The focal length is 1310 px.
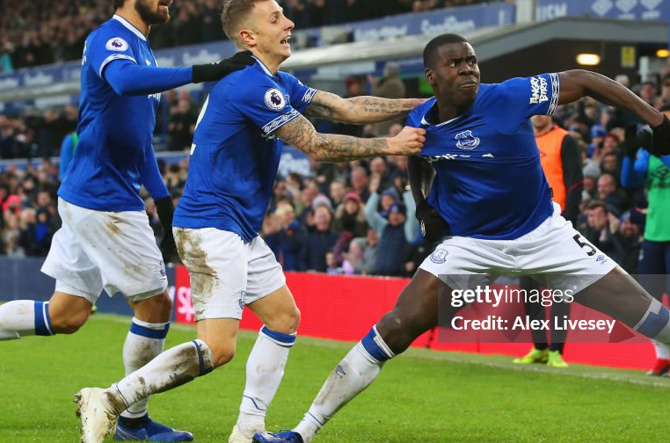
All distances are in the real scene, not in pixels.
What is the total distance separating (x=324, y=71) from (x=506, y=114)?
53.0ft

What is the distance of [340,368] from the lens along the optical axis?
651 cm

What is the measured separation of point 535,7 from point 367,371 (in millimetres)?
16430

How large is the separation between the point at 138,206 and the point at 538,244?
2187 mm

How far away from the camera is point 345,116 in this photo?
271 inches

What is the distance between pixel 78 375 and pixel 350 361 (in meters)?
4.67

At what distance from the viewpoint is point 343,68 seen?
22040 millimetres

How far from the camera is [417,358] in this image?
41.0 feet

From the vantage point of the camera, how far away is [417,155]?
6.52 meters

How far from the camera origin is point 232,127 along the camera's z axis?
257 inches

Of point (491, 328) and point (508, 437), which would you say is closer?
point (508, 437)

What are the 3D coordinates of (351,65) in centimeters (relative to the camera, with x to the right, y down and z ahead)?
(27, -260, 2184)

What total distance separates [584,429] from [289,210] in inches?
395

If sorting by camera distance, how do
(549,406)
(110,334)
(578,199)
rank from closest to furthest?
(549,406), (578,199), (110,334)

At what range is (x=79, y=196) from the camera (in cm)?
708

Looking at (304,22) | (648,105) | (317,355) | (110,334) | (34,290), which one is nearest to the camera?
(648,105)

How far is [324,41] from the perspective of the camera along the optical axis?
26067mm

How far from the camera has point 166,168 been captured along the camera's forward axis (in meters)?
20.9

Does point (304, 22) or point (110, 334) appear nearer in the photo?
point (110, 334)

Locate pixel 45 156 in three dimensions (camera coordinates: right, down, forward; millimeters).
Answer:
(-6102, -1380, 27685)

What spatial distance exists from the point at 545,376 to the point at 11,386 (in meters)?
4.21

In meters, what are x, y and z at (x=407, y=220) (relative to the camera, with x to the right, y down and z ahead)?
(0.84, -0.02, 15.20)

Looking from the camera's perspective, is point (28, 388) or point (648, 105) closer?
point (648, 105)
